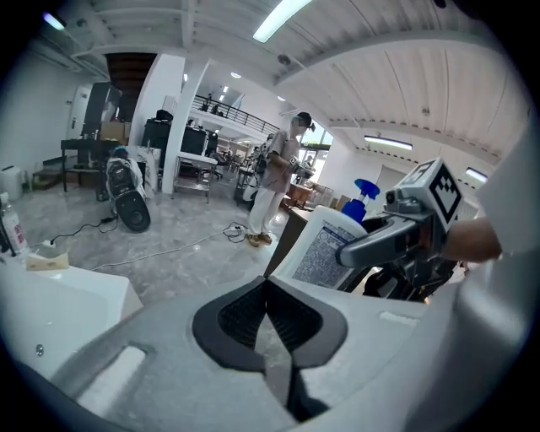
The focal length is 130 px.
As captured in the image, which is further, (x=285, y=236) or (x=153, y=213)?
(x=153, y=213)

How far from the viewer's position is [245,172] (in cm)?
254.8

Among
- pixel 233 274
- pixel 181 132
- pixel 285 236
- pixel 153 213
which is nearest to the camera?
pixel 285 236

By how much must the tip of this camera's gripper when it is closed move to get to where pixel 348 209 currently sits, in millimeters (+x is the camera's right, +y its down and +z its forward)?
(95, -58, 37)

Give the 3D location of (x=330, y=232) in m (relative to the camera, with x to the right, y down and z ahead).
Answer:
(0.070, 0.022, 0.135)

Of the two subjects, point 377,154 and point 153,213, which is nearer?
point 153,213

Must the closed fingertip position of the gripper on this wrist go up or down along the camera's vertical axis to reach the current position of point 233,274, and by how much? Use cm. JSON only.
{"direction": "down", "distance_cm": 51.6}

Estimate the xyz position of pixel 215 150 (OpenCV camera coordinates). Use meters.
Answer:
(-1.378, -1.640, 2.993)

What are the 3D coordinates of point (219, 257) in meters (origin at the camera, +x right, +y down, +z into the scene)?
(-0.496, 0.456, 1.214)

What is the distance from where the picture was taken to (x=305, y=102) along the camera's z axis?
2535 mm

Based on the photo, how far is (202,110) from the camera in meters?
5.59

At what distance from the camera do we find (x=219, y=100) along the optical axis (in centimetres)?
560.4

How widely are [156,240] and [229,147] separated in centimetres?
776.8

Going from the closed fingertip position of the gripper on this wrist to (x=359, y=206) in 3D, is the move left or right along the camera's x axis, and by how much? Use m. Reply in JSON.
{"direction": "right", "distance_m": 0.106}

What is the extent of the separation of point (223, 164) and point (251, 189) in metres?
2.05

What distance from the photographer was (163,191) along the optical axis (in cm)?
197.8

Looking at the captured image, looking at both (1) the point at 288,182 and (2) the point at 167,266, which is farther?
(1) the point at 288,182

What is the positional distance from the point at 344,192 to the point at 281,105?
6.84m

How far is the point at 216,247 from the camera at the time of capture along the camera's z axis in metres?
1.33

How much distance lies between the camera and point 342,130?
3337 mm

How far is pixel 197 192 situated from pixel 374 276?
10.561 ft

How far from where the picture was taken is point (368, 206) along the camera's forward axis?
12.642ft

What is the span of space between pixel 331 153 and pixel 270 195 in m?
5.17

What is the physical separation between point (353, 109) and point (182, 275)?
4087 millimetres

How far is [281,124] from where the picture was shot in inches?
299.59

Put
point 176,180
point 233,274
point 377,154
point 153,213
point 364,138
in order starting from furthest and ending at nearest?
point 377,154
point 364,138
point 176,180
point 153,213
point 233,274

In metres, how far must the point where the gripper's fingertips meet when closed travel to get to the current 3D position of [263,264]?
1.33
